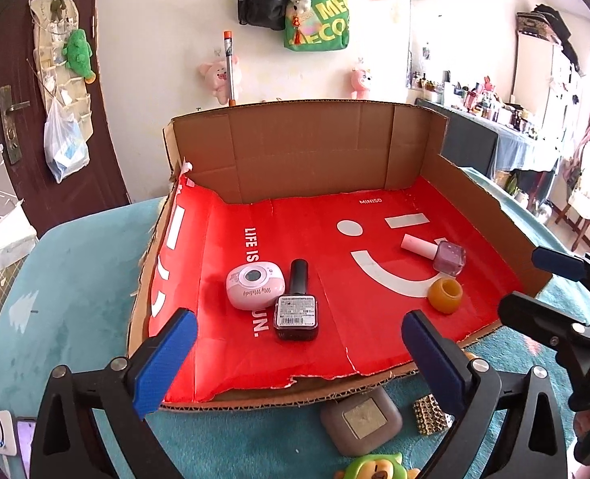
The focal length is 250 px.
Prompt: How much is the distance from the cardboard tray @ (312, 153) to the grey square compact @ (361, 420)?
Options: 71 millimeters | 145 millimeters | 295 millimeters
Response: 295 millimeters

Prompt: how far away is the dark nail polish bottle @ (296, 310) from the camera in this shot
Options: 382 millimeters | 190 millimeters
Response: 190 millimeters

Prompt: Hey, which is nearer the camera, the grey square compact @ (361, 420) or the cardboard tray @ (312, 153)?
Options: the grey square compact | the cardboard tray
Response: the grey square compact

